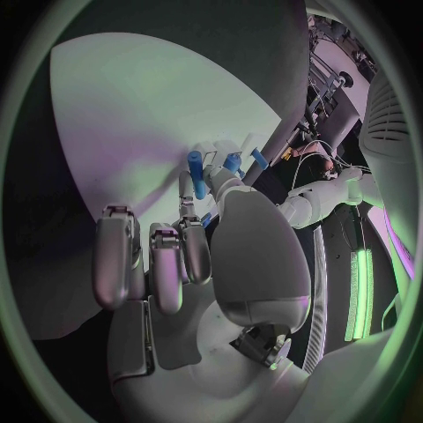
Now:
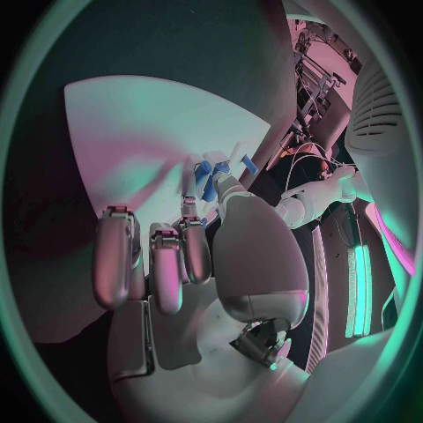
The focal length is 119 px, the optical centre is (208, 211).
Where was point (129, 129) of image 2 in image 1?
[128, 104]
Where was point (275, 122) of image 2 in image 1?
[285, 116]
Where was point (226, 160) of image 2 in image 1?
[238, 152]
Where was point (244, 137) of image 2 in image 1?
[256, 129]
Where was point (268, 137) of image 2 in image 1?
[277, 131]
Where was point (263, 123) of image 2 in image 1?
[274, 116]
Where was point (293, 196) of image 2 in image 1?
[301, 194]
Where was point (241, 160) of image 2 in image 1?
[251, 153]
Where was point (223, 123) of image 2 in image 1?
[237, 110]
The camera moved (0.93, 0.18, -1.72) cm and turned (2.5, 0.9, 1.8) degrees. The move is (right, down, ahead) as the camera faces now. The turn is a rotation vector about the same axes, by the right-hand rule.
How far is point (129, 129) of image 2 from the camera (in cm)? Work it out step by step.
Same point in image 1: (128, 104)
Lens distortion: too large to triangulate
Estimated depth ≈ 6.6 cm
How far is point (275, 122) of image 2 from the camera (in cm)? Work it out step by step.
Same point in image 1: (285, 116)
Lens distortion: too large to triangulate
Estimated depth ≈ 29.0 cm
